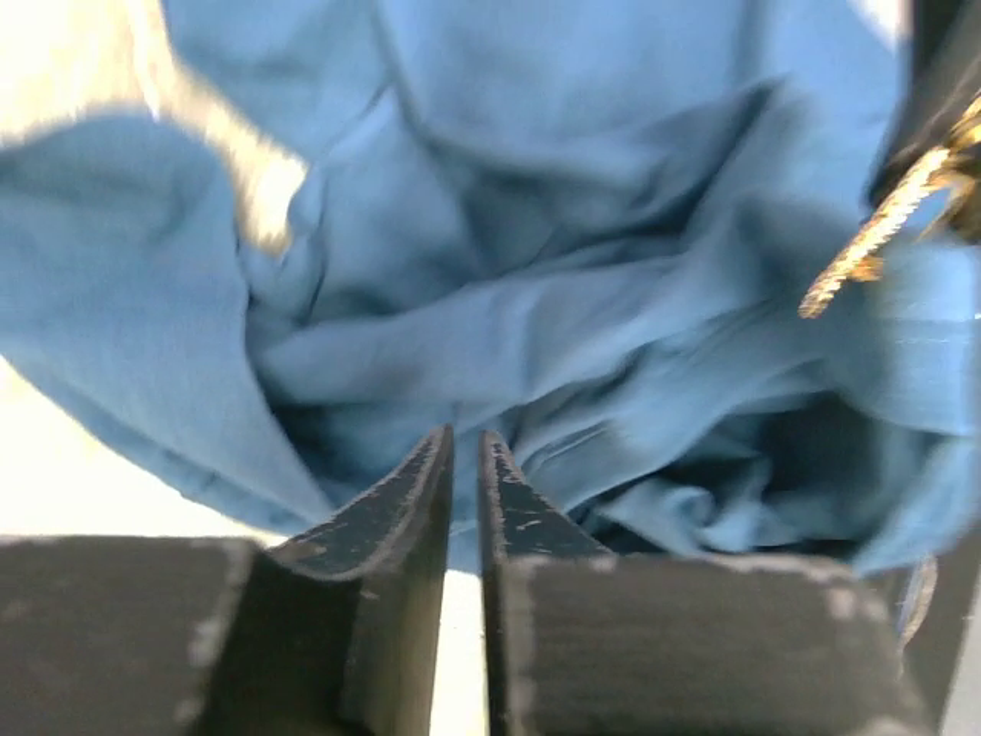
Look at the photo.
> How far must I push the gripper forward so the fingertips line up with the cloth at <570, 210>? I need it in cm.
12.8 cm in the pointing direction.
> Looking at the image, how far left or right of the fingertips is the cloth at <570, 210>? I need it in cm.
Maybe 3.8 cm right.
